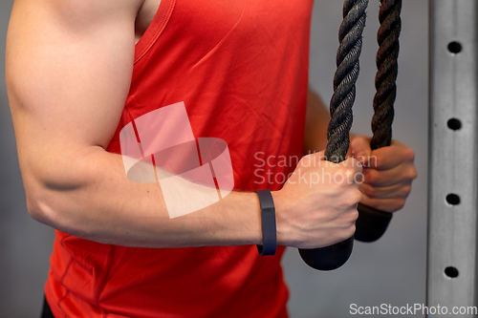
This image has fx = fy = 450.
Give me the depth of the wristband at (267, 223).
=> 44.7 cm
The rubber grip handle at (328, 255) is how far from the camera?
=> 46.3 cm
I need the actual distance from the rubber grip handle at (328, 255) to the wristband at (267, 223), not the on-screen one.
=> 7.4 cm
